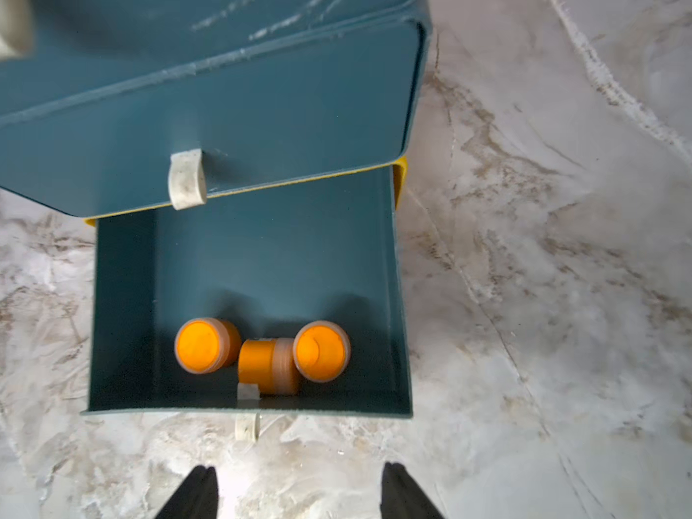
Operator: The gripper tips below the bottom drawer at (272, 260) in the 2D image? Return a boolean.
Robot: true
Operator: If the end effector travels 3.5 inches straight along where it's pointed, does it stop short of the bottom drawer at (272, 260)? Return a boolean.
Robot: true
